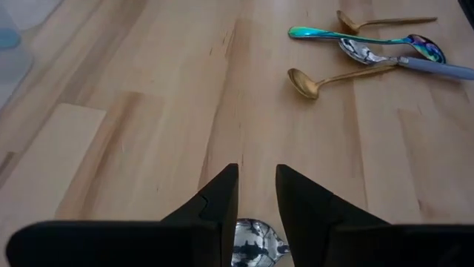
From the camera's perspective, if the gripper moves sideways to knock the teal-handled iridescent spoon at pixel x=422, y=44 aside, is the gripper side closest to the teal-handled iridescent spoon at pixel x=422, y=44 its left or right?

right

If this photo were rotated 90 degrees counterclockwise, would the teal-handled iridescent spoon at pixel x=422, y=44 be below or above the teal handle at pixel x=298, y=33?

above

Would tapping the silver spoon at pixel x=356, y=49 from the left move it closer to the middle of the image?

no

